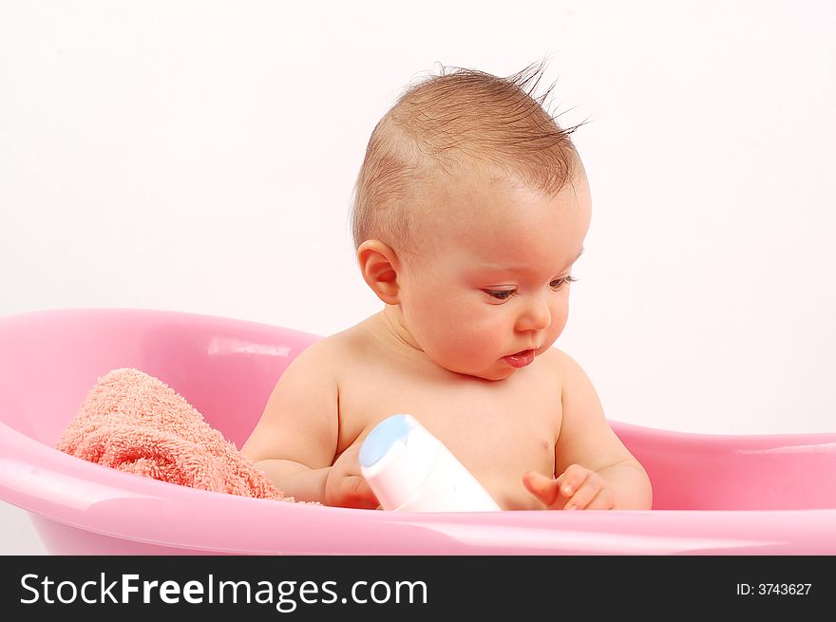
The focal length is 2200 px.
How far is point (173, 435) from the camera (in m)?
1.086
